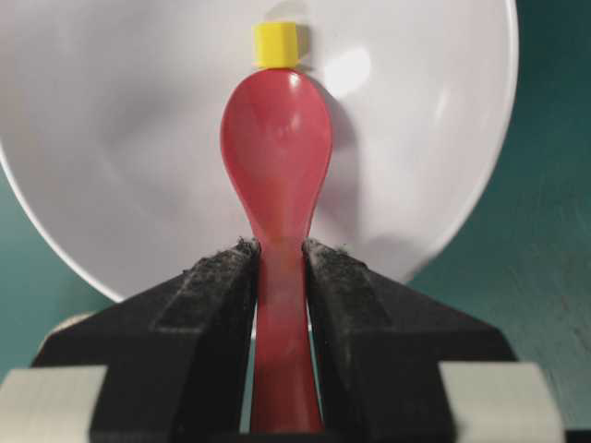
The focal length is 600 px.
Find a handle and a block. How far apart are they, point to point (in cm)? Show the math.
Handle: at (279, 305), depth ≈ 15.3 cm
Block: at (275, 44), depth ≈ 20.6 cm
Difference across the image ≈ 8.3 cm
Depth difference = 20.6 - 15.3 = 5.3 cm
Straight-line distance = √(difference across the image² + depth difference²) = √(8.3² + 5.3²) = 9.8 cm
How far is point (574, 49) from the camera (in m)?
0.207
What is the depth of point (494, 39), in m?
0.158
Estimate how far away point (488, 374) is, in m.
0.076
